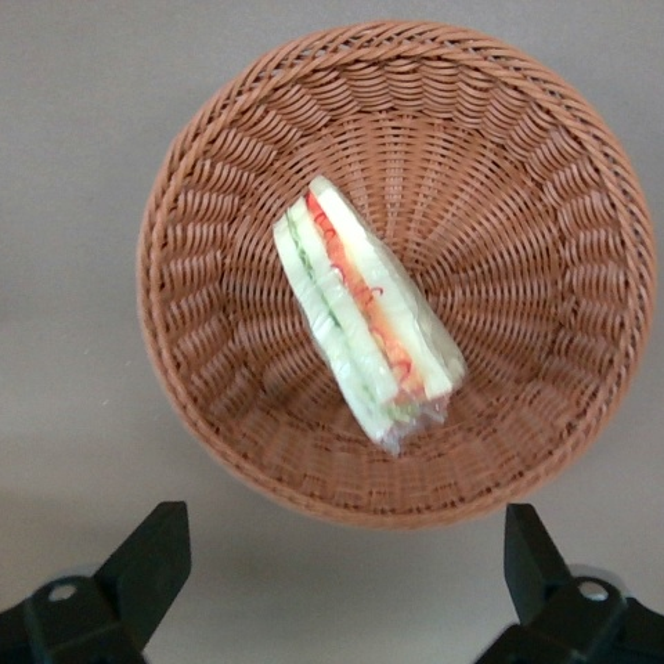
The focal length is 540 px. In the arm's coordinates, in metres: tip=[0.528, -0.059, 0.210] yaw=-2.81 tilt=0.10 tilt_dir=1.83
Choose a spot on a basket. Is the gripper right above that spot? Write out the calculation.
Basket: at (487, 173)
Where the gripper would land: (364, 402)
Offset right in the picture ≈ 0.072 m
Offset up in the picture ≈ 0.103 m
Picture right, in the arm's axes = (cos(yaw), sin(yaw)) = (cos(-2.81), sin(-2.81)) = (-0.946, -0.326)
Picture up, in the arm's axes = (-sin(yaw), cos(yaw)) = (0.326, -0.946)
Move = offset right × picture right + offset up × picture up = 0.072 × (-0.946, -0.326) + 0.103 × (0.326, -0.946) = (-0.035, -0.121) m
Target = tip + move = (0.528, -0.059) + (-0.035, -0.121) = (0.493, -0.180) m
Distance to move = √((-0.035)² + (-0.121)²) = 0.126 m
Lined up (within 0.02 m)? 0.126 ≥ 0.02, so no
